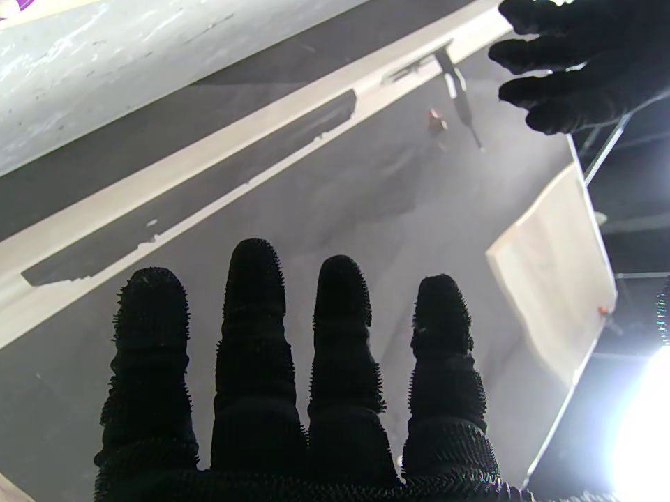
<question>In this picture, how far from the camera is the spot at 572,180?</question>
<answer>Depth: 117.4 cm.</answer>
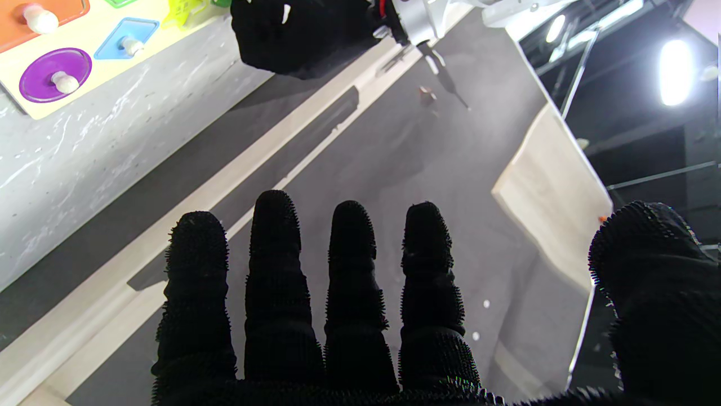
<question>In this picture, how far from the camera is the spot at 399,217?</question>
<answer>Depth: 73.8 cm.</answer>
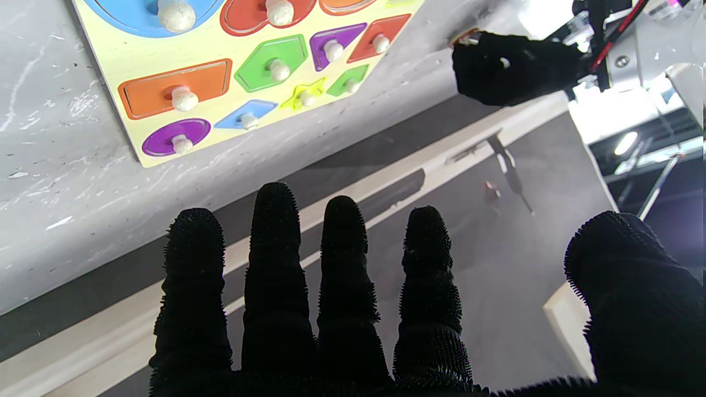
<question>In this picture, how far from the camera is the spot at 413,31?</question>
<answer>Depth: 29.0 cm.</answer>
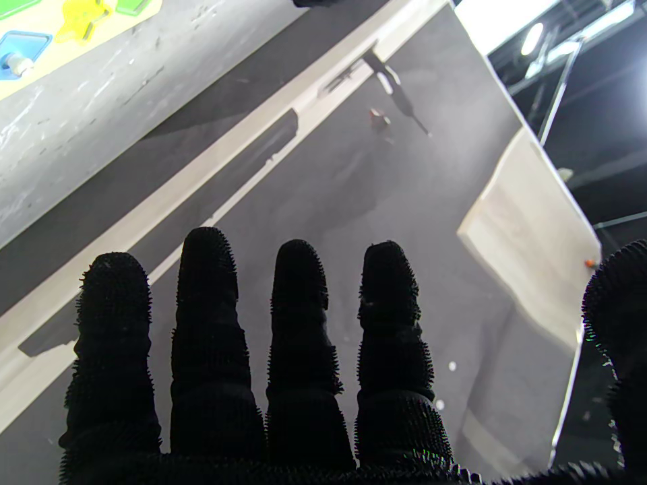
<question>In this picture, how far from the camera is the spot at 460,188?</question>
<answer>Depth: 97.5 cm.</answer>
